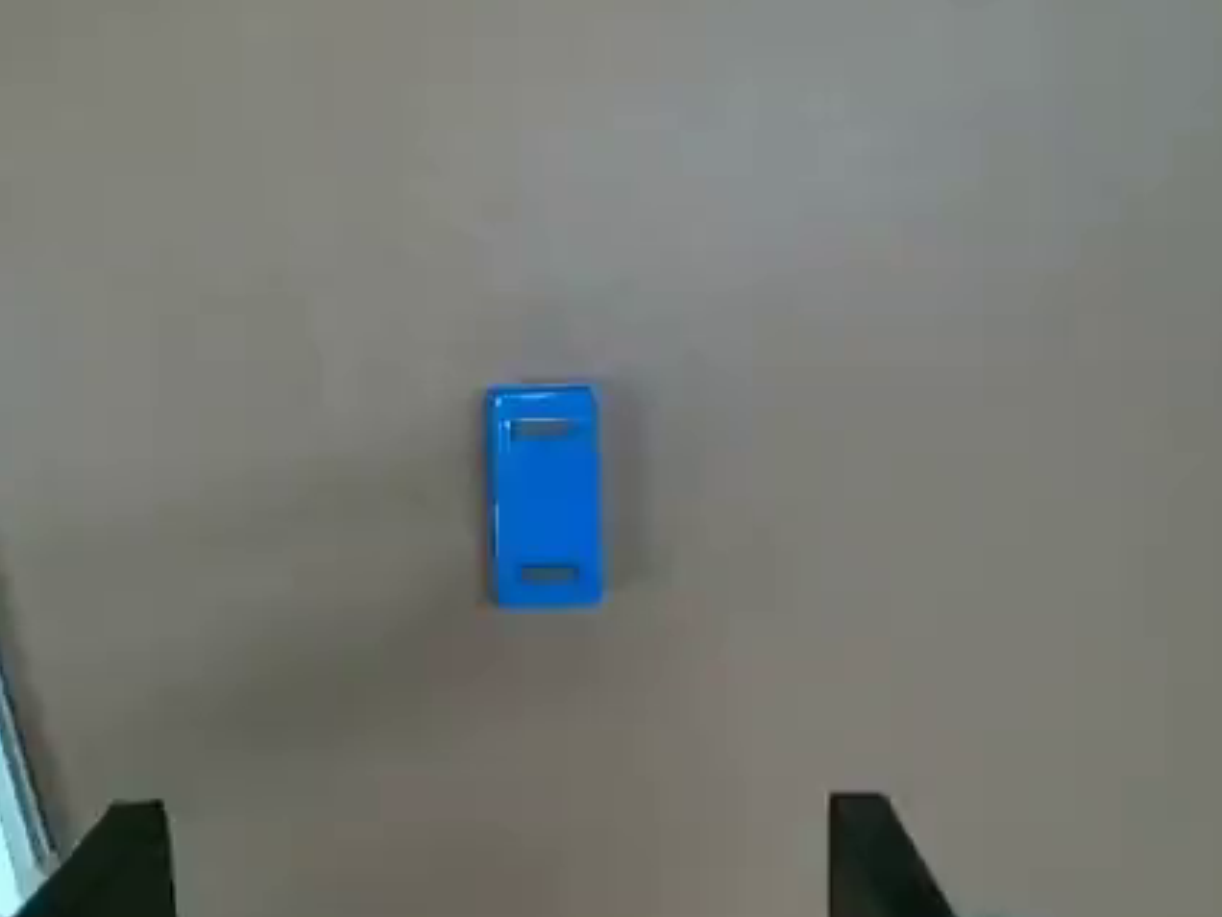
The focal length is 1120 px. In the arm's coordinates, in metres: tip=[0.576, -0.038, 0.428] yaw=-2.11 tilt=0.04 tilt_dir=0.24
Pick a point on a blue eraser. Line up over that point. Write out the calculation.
Blue eraser: at (540, 422)
Where the gripper would land: (578, 453)
Offset right in the image ≈ -0.018 m
Offset up in the image ≈ 0.015 m
Image right, in the arm's axes = (cos(yaw), sin(yaw)) = (cos(-2.11), sin(-2.11)) = (-0.513, -0.858)
Image up, in the arm's axes = (-sin(yaw), cos(yaw)) = (0.858, -0.513)
Move = offset right × image right + offset up × image up = -0.018 × (-0.513, -0.858) + 0.015 × (0.858, -0.513) = (0.022, 0.008) m
Goal = tip + move = (0.576, -0.038) + (0.022, 0.008) = (0.598, -0.030) m
Distance to move = √(0.022² + 0.008²) = 0.023 m
Lined up already (within 0.02 m)? 0.023 ≥ 0.02, so no
